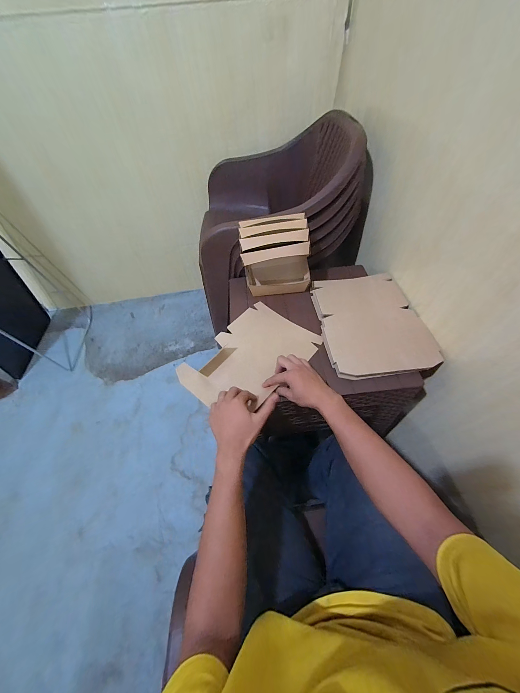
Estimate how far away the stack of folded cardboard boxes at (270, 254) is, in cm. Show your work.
Endpoints: (273, 216), (273, 295)
Physical size: about 23.1 cm
Size in pixels = 295 - 216 = 79 px
Focal length: about 250 px
Distance = focal length * physical size / size in pixels = 250 * 23.1 / 79 = 73.1 cm
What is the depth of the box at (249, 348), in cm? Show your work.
Endpoints: (202, 403), (297, 324)
Physical size: about 31.8 cm
Size in pixels = sqrt((297 - 202)^2 + (403 - 324)^2) = 124 px
Distance = focal length * physical size / size in pixels = 250 * 31.8 / 124 = 64.1 cm
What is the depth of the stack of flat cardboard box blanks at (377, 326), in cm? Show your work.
Endpoints: (322, 341), (437, 341)
Physical size: about 30.8 cm
Size in pixels = 437 - 322 = 115 px
Distance = focal length * physical size / size in pixels = 250 * 30.8 / 115 = 67.0 cm
